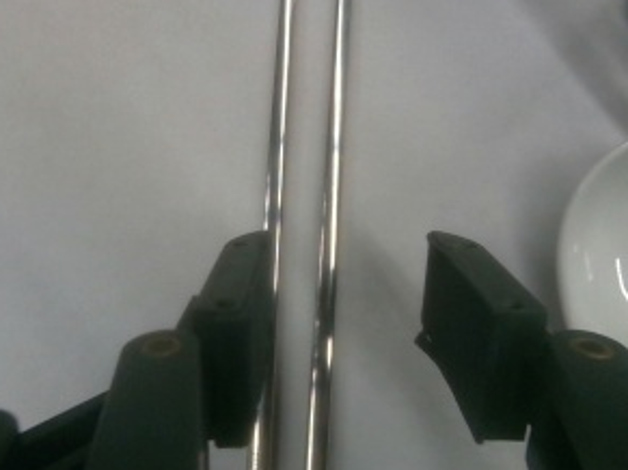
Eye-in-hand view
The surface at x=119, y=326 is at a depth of thirteen centimetres.
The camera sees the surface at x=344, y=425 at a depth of thirteen centimetres.
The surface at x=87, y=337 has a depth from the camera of thirteen centimetres.
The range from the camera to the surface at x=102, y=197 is fourteen centimetres.
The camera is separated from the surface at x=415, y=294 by thirteen centimetres.
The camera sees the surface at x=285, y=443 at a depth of thirteen centimetres.
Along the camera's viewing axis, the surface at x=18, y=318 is thirteen centimetres out.
